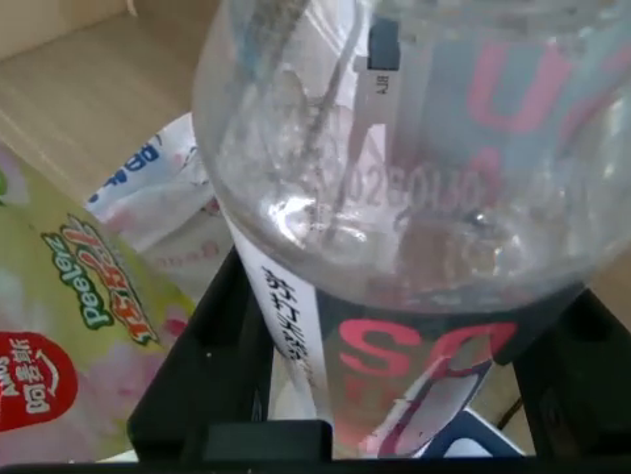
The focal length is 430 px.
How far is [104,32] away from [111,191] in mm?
283

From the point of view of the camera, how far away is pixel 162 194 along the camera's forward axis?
35.2 centimetres

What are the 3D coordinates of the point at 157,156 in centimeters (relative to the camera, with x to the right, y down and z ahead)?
(-12.8, -6.6, 35.7)

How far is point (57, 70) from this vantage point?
0.47 meters

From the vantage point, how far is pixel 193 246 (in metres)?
0.36

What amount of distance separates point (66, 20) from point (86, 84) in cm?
10.8

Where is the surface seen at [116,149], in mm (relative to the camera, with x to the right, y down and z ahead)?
(-186, -82, 415)

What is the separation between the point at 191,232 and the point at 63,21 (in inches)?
13.06

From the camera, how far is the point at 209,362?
0.251 feet

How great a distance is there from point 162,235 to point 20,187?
147 millimetres

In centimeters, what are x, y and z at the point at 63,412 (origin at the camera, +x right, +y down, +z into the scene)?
(-8.5, 6.0, 15.1)

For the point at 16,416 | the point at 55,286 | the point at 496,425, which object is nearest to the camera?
the point at 16,416

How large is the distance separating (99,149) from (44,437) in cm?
33.1

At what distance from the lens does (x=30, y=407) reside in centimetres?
14.3

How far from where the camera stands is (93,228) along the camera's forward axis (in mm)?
246

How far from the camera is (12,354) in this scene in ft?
0.49

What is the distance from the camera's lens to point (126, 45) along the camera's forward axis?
0.50m

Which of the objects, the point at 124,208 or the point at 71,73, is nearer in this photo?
the point at 124,208

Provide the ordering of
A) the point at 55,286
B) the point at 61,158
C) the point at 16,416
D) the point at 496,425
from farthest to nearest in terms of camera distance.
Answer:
the point at 61,158 → the point at 496,425 → the point at 55,286 → the point at 16,416

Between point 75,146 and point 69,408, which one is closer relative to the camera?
point 69,408

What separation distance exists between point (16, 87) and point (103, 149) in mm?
132

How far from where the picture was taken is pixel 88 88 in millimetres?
459

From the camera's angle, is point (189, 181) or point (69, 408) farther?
point (189, 181)
